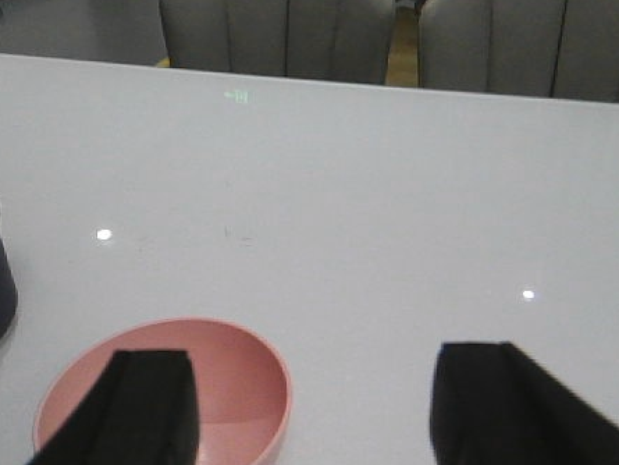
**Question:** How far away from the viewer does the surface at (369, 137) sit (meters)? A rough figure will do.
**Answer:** 0.78m.

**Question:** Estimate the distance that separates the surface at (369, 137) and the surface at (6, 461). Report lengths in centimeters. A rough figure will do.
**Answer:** 51cm.

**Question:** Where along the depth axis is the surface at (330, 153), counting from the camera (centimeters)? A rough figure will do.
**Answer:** 75cm.

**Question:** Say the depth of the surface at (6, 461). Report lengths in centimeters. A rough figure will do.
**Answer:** 41cm.

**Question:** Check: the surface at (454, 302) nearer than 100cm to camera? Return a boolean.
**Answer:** True

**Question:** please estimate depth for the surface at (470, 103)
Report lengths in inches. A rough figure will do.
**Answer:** 34in.

